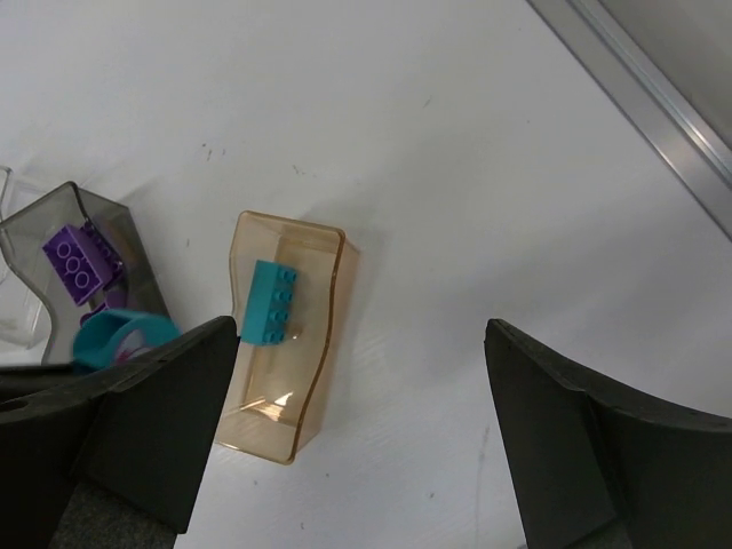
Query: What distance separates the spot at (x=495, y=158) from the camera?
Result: 35.2 centimetres
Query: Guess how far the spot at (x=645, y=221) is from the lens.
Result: 32.6 centimetres
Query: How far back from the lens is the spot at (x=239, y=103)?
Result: 40.1 centimetres
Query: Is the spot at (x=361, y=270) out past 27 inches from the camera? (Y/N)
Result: N
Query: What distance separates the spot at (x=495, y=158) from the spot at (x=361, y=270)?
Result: 13.8 centimetres
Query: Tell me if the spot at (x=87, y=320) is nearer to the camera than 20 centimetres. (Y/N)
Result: N
